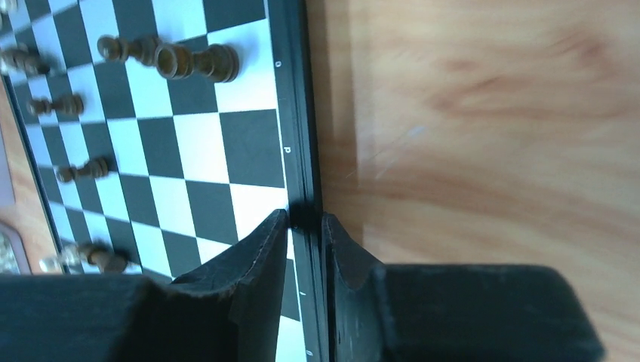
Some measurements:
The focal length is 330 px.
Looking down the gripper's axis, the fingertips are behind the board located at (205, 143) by 53 millimetres.
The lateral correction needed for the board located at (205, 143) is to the left.
